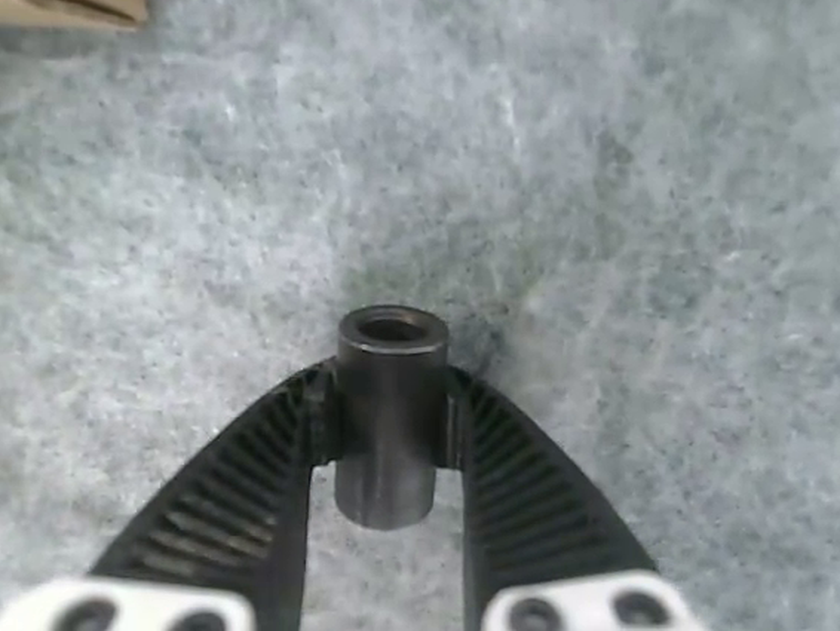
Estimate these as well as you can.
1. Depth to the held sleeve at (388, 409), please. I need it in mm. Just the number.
109
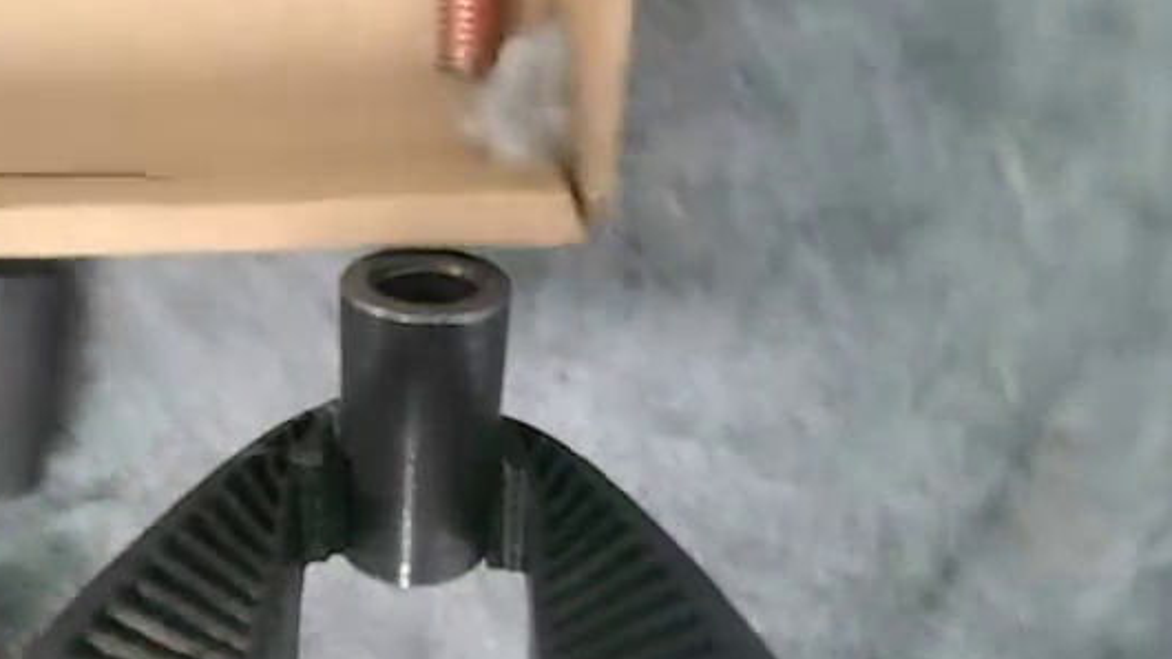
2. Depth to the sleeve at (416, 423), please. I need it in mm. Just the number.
104
